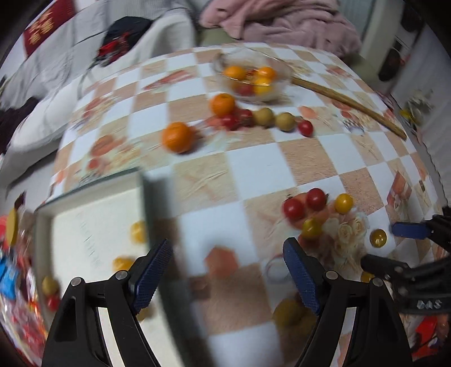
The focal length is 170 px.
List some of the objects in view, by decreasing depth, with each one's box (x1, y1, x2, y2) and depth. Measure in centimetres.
- clear glass bowl: [212, 47, 292, 103]; 25.0 cm
- yellow cherry tomato: [256, 66, 277, 80]; 23.0 cm
- red cherry tomato: [221, 114, 240, 130]; 20.6 cm
- red cherry tomato: [236, 109, 254, 127]; 20.6 cm
- red cherry tomato: [236, 83, 254, 97]; 20.6 cm
- green-brown round fruit: [253, 107, 274, 128]; 20.3 cm
- red cherry tomato: [298, 120, 313, 137]; 20.2 cm
- green-brown round fruit: [275, 112, 296, 132]; 19.9 cm
- yellow cherry tomato: [254, 77, 273, 95]; 19.6 cm
- red cherry tomato: [306, 188, 327, 211]; 16.0 cm
- yellow cherry tomato: [335, 193, 354, 215]; 15.8 cm
- red cherry tomato: [282, 197, 305, 220]; 15.7 cm
- yellow cherry tomato: [301, 218, 322, 240]; 14.8 cm
- yellow cherry tomato: [131, 220, 147, 244]; 14.5 cm

